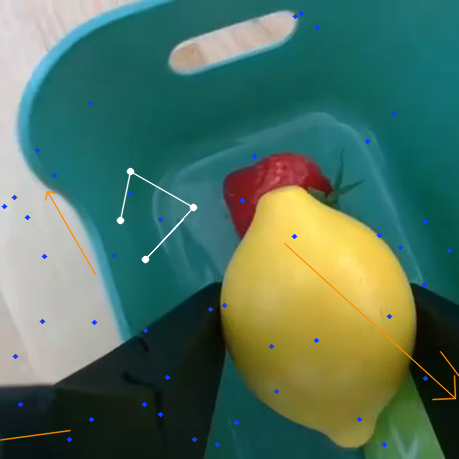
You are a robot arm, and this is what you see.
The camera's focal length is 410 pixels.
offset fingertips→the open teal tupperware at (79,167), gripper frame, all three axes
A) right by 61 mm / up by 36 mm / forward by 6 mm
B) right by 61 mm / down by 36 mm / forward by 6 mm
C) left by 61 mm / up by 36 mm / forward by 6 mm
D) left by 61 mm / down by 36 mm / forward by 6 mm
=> C)
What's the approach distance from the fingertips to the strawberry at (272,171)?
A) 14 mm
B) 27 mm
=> B)
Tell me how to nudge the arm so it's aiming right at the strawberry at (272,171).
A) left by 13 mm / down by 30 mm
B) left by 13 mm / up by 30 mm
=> B)
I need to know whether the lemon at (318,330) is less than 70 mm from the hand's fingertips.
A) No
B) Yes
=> B)
